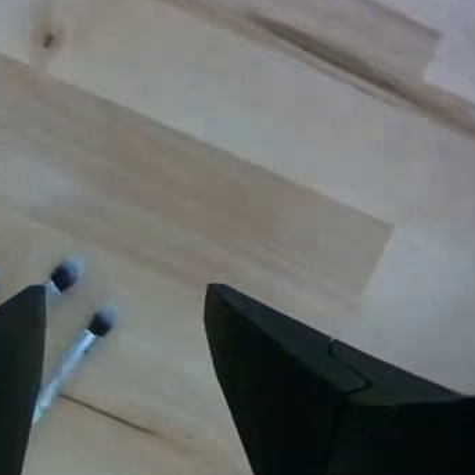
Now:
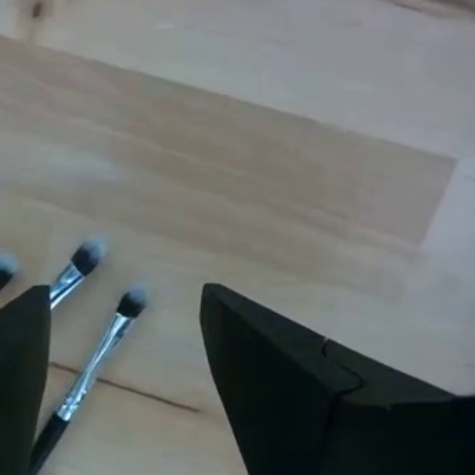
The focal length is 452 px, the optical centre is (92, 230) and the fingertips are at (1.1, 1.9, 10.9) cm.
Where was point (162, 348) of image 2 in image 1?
[124, 368]
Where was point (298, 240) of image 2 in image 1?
[253, 278]
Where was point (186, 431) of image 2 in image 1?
[138, 451]
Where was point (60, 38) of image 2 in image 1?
[67, 69]
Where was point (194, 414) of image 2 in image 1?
[147, 435]
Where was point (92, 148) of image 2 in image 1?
[80, 173]
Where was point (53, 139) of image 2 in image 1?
[46, 160]
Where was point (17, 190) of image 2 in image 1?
[5, 204]
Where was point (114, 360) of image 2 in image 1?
[77, 376]
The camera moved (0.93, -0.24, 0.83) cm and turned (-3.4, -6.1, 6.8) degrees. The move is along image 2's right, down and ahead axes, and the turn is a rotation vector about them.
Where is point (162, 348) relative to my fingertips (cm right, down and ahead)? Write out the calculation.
Match in image 1: (124, 368)
Lens distortion: small
With the camera's turn undone = (124, 368) rotated by (3.4, 6.1, -6.8) degrees = (187, 333)
Shift in x = 187 − 162 = 25 px
Pixels from centre = 187 − 92 = 95 px
Depth = (focal length × move right − pixels from centre × move ahead) ÷ shift = (452 × 0.93 − 95 × 0.83) ÷ 25 = (420.36 − 78.85) ÷ 25 = 341.51 ÷ 25 = 13.7 cm
Right of the camera = (x − centre x) × depth ÷ focal length = (162 − 92) × 13.7 ÷ 452 = 2.1 cm
Down from the camera = (y − centre y) × depth ÷ focal length = (348 − 230) × 13.7 ÷ 452 = 3.6 cm
From the fingertips = (right, down, depth) − fingertips = (2.1, 3.6, 13.7) − (1.1, 1.9, 10.9) = (1.0, 1.7, 2.8) cm
Between the fingers? no
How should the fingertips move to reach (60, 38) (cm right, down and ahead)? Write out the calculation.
Match in image 1: (67, 69)
Lens distortion: small
With the camera's turn undone = (67, 69) rotated by (3.4, 6.1, -6.8) degrees = (94, 40)
Shift in x = 94 − 60 = 34 px
Pixels from centre = 94 − 92 = 2 px
Depth = (focal length × move right − pixels from centre × move ahead) ÷ shift = (452 × 0.93 − 2 × 0.83) ÷ 34 = (420.36 − 1.66) ÷ 34 = 418.7 ÷ 34 = 12.3 cm
Right of the camera = (x − centre x) × depth ÷ focal length = (60 − 92) × 12.3 ÷ 452 = -0.9 cm
Down from the camera = (y − centre y) × depth ÷ focal length = (38 − 230) × 12.3 ÷ 452 = -5.2 cm
From the fingertips = (right, down, depth) − fingertips = (-0.9, -5.2, 12.3) − (1.1, 1.9, 10.9) = (-2.0, -7.1, 1.4) cm
Between the fingers? no
